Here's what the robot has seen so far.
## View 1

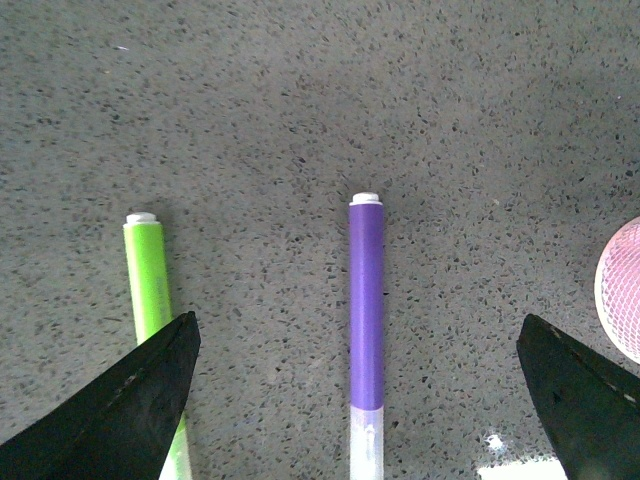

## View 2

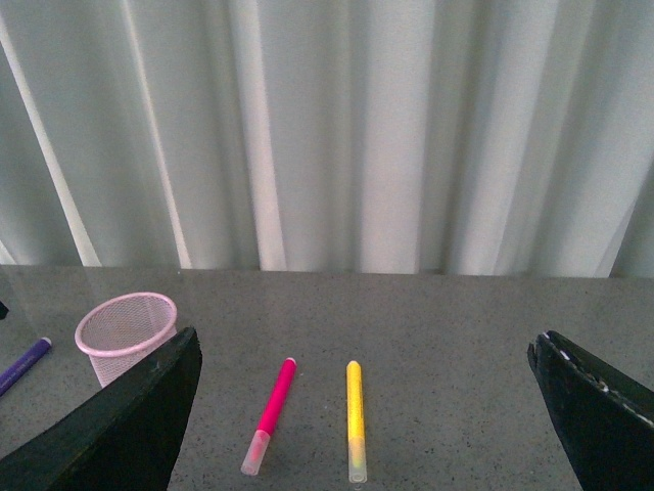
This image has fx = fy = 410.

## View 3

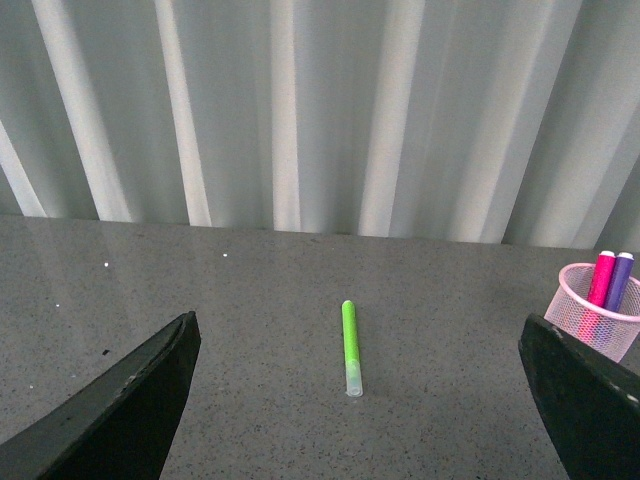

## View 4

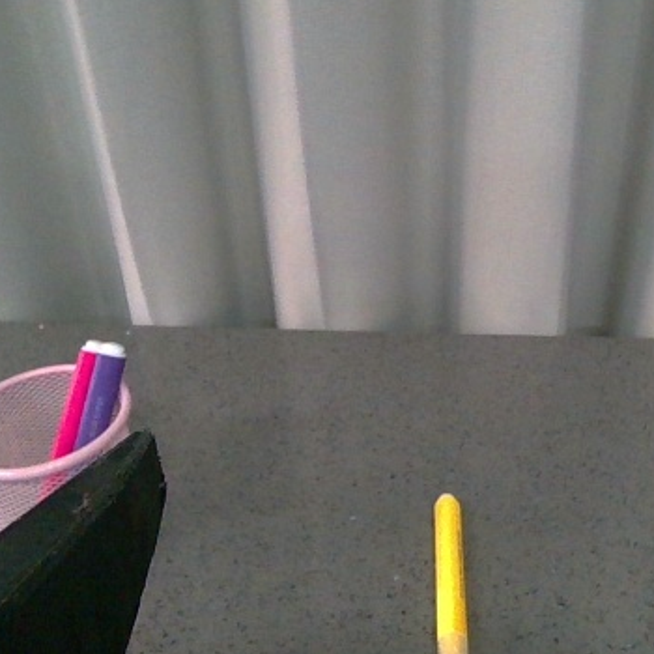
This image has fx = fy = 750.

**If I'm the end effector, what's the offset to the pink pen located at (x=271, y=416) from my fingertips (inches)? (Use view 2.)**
The move is 2.5 inches left, 10.7 inches down and 7.4 inches forward.

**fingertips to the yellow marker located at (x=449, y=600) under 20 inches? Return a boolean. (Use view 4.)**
True

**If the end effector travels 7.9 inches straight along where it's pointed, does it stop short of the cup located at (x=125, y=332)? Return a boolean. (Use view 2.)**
True

